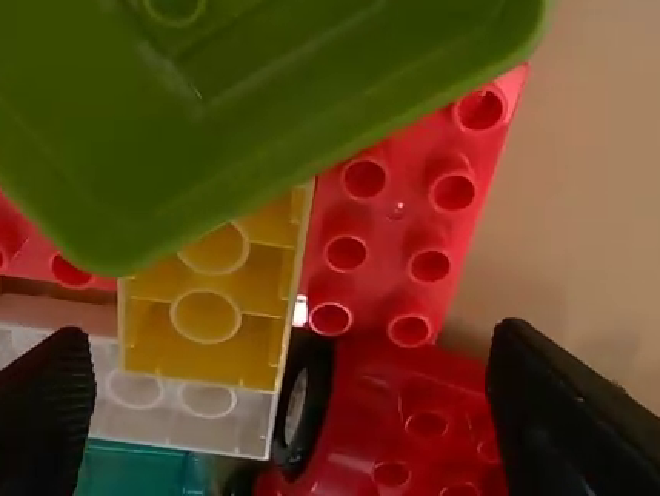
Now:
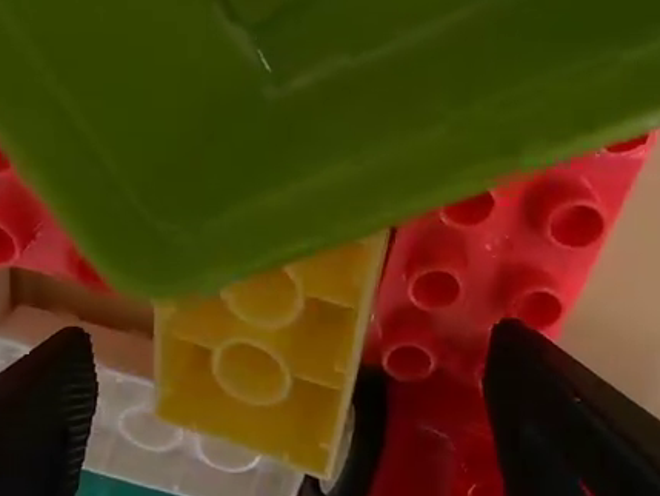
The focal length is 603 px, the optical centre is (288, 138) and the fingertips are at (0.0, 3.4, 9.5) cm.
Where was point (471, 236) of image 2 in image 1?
[370, 207]
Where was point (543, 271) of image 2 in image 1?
[432, 233]
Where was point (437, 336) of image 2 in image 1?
[352, 295]
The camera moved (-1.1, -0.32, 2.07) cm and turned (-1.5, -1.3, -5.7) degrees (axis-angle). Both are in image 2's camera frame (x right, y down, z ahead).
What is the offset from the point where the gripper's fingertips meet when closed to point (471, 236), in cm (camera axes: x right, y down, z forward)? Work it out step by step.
Match in image 1: (370, 207)
Lens distortion: small
Without the rotation = (370, 207) rotated by (1.5, 1.3, 5.7) degrees = (377, 200)
Parallax in x = 377 - 471 = -94 px
Pixels from centre = 377 - 288 = 89 px
Depth = (focal length * move right - pixels from centre * move ahead) / parallax = (603 * (-1.1) - 89 * 2.07) / (-94) = (-663.3 - 184.23) / (-94) = -847.53 / (-94) = 9.0 cm
Right of the camera = (x - centre x) * depth / focal length = (471 - 288) * 9.0 / 603 = 2.7 cm
Down from the camera = (y - centre y) * depth / focal length = (236 - 138) * 9.0 / 603 = 1.5 cm
From the fingertips = (right, down, depth) - fingertips = (2.7, 1.5, 9.0) - (0.0, 3.4, 9.5) = (2.7, -1.9, -0.5) cm
Is that point where the fingertips would close? no
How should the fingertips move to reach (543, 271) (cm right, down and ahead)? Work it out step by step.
Match in image 1: (432, 233)
Lens distortion: small
Without the rotation = (432, 233) rotated by (1.5, 1.3, 5.7) degrees = (436, 232)
Parallax in x = 436 - 543 = -107 px
Pixels from centre = 436 - 288 = 148 px
Depth = (focal length * move right - pixels from centre * move ahead) / parallax = (603 * (-1.1) - 148 * 2.07) / (-107) = (-663.3 - 306.36) / (-107) = -969.66 / (-107) = 9.1 cm
Right of the camera = (x - centre x) * depth / focal length = (543 - 288) * 9.1 / 603 = 3.8 cm
Down from the camera = (y - centre y) * depth / focal length = (271 - 138) * 9.1 / 603 = 2.0 cm
From the fingertips = (right, down, depth) - fingertips = (3.8, 2.0, 9.1) - (0.0, 3.4, 9.5) = (3.8, -1.4, -0.4) cm
Is that point where the fingertips would close? maybe
